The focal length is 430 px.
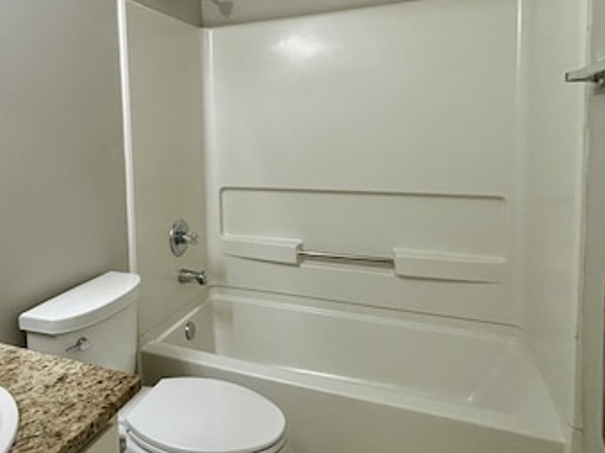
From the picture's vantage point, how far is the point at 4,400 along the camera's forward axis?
2.51 feet

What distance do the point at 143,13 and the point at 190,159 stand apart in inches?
29.9

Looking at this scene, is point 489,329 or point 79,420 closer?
point 79,420

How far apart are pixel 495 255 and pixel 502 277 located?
0.29ft

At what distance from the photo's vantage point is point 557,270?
5.34 ft

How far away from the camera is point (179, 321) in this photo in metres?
2.04

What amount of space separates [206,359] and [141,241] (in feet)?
1.75

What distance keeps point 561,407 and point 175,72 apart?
6.21 ft

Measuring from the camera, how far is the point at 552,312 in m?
1.71

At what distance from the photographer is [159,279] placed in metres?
1.92

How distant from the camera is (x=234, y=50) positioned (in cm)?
214

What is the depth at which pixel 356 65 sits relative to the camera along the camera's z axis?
2.05 m

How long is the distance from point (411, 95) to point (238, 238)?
43.7 inches

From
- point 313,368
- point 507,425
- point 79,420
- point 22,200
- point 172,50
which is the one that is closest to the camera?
point 79,420

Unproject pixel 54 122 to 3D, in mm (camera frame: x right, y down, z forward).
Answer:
(-823, -343, 1259)

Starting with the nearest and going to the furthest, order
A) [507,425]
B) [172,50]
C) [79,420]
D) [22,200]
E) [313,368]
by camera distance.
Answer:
[79,420] → [22,200] → [507,425] → [172,50] → [313,368]

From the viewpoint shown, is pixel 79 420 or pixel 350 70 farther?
pixel 350 70

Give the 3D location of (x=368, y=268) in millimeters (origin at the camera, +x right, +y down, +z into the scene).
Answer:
(275, 174, 2242)

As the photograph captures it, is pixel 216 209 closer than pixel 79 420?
No

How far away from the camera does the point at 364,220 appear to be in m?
2.21

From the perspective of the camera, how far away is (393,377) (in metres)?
2.24

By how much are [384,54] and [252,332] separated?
5.00ft

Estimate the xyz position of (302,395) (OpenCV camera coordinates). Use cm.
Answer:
(-3, 58, 168)
